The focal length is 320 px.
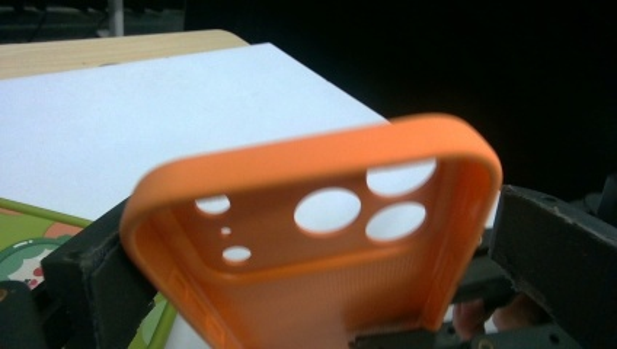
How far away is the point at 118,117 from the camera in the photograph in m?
0.285

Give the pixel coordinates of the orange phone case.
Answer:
(313,240)

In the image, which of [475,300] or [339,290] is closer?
[339,290]

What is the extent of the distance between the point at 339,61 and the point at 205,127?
890 mm

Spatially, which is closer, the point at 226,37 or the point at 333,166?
the point at 333,166

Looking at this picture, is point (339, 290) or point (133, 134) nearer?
point (339, 290)

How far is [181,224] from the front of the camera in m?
0.067

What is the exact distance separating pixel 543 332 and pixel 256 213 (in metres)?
0.114

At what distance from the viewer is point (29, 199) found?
204mm

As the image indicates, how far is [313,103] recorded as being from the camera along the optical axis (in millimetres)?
422

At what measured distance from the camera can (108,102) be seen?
29.4 cm

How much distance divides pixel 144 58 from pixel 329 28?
2.813 feet

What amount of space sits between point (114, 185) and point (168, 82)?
6.35 inches

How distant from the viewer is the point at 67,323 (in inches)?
2.28

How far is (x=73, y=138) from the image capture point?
250mm

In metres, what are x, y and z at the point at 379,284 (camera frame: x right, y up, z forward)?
(0.022, -0.034, 0.099)

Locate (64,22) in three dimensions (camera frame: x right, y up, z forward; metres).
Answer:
(-1.256, 0.785, 1.614)

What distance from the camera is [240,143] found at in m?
0.315
